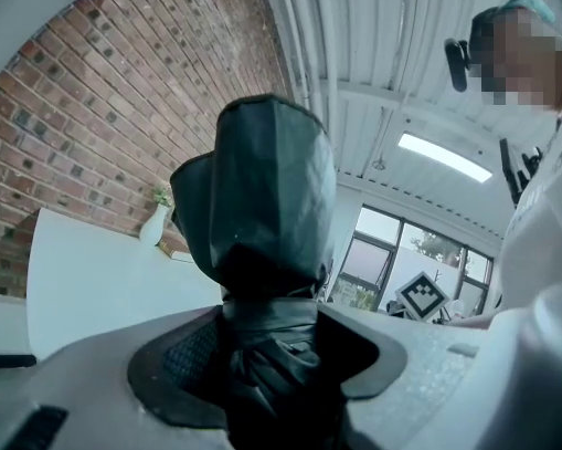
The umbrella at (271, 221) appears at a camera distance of 8.0 cm.
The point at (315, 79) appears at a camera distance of 122.6 cm.
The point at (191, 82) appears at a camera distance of 59.5 cm.
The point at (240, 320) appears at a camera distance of 8.4 cm.
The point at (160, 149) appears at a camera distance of 62.3 cm.
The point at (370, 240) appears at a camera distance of 305.3 cm.
